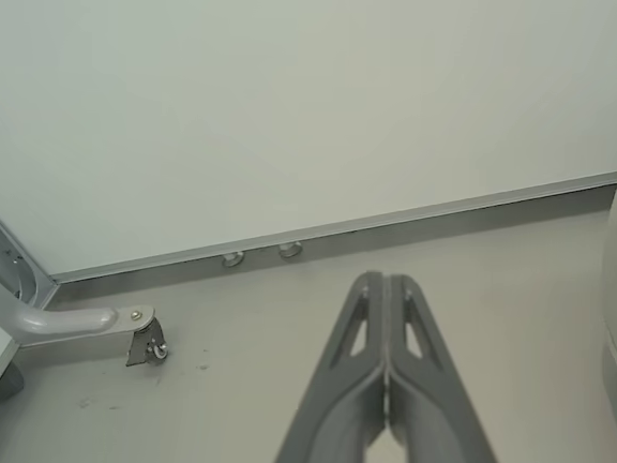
checking depth order, point (574,385) or point (144,115) nearer the camera?

Point (574,385)

whats closer to the camera point (134,127) or point (438,5)

Point (438,5)

For this image, determine the depth of point (300,281). Roughly is fine.

826 mm

Estimate the true distance between point (300,281) and point (134,127). Roughly is fine.

322 mm

Where along the depth axis is point (484,218), counting from the camera? Roughly is fine.

796 mm

Is it more than 1000 mm from the camera to point (305,315)?

Nope

